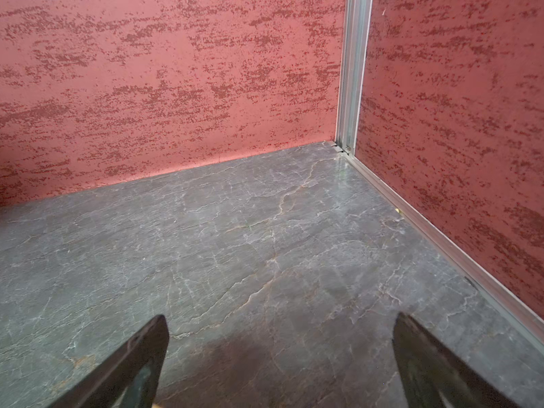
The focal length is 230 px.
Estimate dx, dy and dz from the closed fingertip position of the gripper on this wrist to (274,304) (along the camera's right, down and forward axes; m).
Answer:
(0.002, 0.040, 0.123)

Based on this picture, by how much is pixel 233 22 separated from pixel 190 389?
43.2 cm

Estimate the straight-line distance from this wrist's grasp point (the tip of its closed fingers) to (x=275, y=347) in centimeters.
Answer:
11.4

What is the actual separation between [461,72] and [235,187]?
319 millimetres

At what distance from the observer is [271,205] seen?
32.9 cm

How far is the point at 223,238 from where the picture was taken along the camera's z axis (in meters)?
0.29

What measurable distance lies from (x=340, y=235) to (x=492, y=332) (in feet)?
0.48

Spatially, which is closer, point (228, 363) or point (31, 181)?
point (228, 363)

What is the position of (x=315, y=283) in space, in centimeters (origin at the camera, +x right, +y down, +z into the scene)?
(4.3, 7.4, 23.1)

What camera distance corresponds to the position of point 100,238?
1.026ft

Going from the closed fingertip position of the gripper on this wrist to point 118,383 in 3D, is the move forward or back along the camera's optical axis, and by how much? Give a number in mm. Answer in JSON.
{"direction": "back", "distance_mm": 30}

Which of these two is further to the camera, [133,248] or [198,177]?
[198,177]

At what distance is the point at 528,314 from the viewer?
23.3 centimetres

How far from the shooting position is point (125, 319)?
0.22 metres

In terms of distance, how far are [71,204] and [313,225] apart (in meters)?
0.39

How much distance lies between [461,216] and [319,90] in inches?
12.21

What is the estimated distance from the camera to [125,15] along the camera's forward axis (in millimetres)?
319

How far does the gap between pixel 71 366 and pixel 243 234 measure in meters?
0.18

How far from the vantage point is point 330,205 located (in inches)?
12.44

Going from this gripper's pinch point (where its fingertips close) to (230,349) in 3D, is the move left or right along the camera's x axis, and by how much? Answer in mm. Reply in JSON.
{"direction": "left", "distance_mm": 35}

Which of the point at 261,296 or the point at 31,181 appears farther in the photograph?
the point at 31,181

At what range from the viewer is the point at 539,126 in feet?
0.65

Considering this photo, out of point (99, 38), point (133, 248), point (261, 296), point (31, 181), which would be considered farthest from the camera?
point (31, 181)

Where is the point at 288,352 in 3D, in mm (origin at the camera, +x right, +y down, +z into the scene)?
(14, 111, 188)

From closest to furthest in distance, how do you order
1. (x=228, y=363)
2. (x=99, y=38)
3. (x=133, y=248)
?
1. (x=228, y=363)
2. (x=133, y=248)
3. (x=99, y=38)

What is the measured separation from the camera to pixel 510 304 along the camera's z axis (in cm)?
24.4

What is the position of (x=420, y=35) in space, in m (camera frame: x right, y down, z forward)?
(0.193, -0.205, 0.290)
